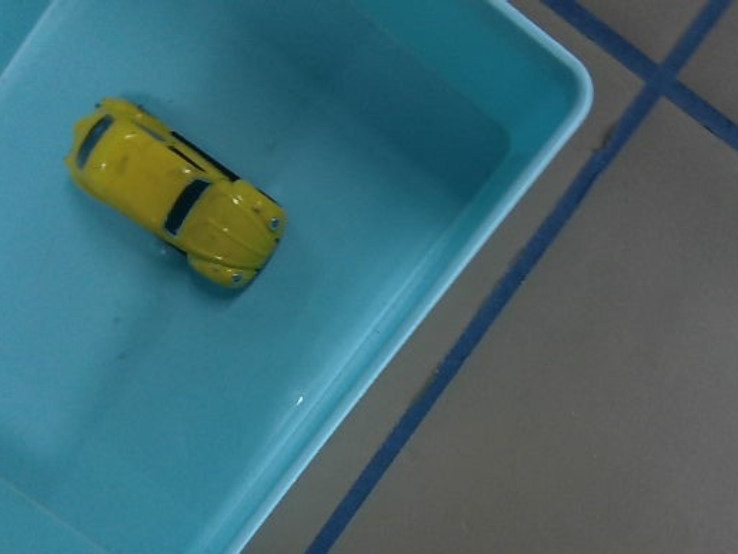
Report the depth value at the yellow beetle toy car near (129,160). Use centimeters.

I'd estimate 29.4cm.

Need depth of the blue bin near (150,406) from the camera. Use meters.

0.345m, roughly.

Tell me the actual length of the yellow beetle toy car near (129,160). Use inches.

Best guess, 4.2in.

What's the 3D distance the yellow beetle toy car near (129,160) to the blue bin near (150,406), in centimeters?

My estimate is 12.6cm.

